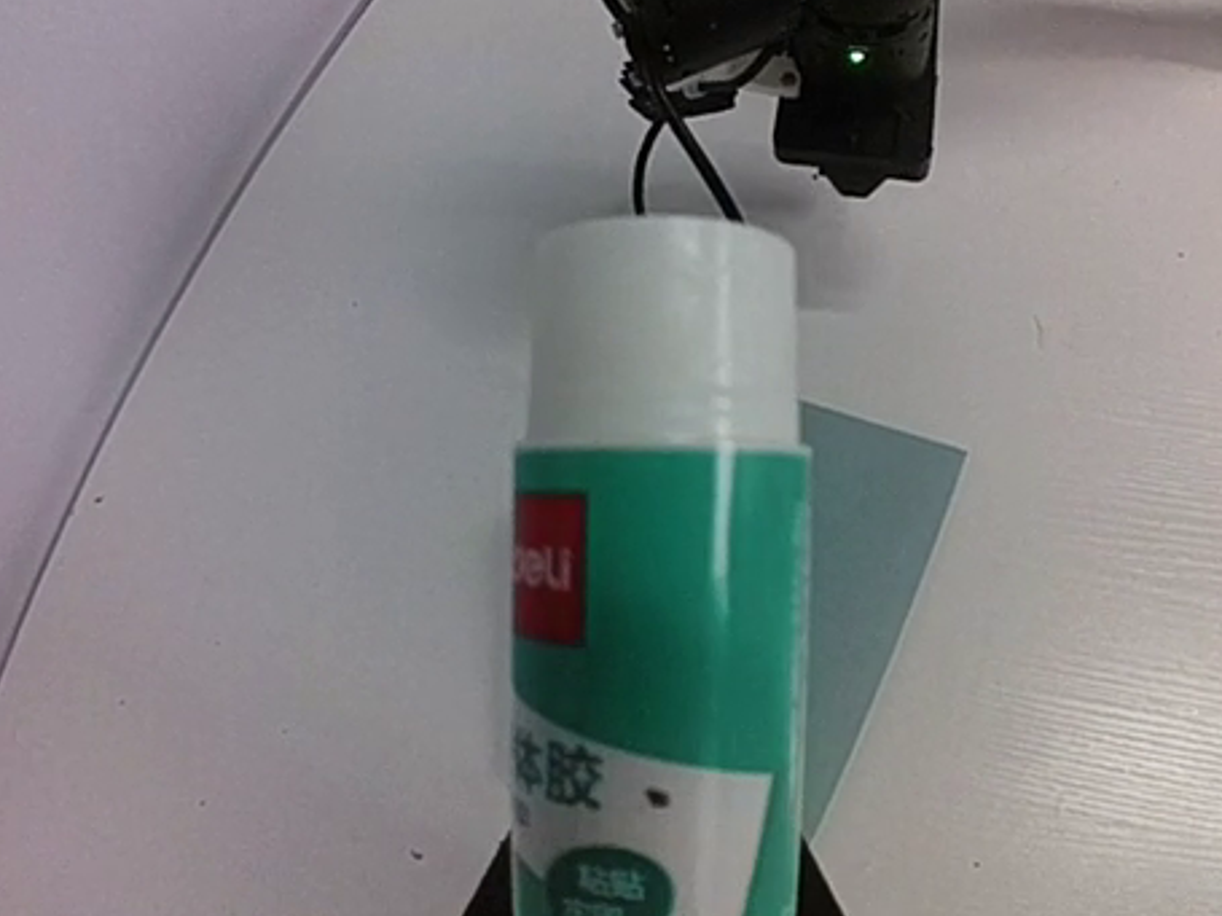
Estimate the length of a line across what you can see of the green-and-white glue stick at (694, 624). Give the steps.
Actual span ≈ 1.7 cm
Edge pixels: (516, 624), (804, 624)
Apparent span = 804 − 516 = 288 px
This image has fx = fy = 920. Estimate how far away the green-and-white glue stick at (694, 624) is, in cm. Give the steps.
Depth = focal length × actual span / apparent span = 920 × 1.7 / 288 = 5.4 cm
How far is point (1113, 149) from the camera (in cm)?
47.2
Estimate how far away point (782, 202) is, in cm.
50.6
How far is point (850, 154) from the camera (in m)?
0.363
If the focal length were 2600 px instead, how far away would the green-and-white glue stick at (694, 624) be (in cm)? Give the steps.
Depth = focal length × actual span / apparent span = 2600 × 1.7 / 288 = 15.3 cm
